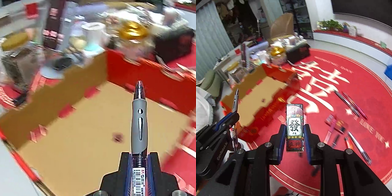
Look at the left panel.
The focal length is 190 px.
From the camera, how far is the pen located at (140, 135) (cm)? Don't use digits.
Twelve centimetres.

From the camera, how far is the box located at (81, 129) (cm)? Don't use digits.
Thirty-six centimetres.

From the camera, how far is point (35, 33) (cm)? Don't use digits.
Sixty-three centimetres.

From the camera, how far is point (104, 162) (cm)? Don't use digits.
Thirty centimetres.

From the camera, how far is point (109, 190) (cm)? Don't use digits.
Eight centimetres.

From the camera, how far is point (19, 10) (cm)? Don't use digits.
Sixty centimetres.

